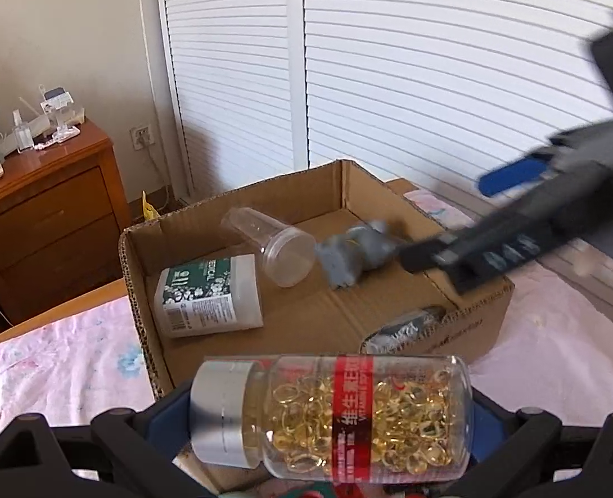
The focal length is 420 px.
Compared to the spot at pixel (415, 237), how much farther from the lens is the spot at pixel (481, 95) in inches? 5.2 inches.
Figure out the depth difference between the spot at pixel (152, 191) and the closer spot at pixel (506, 67)
[inches] 42.5 inches.
I need to know: is the spot at pixel (478, 96) over 10 inches from the camera? Yes.
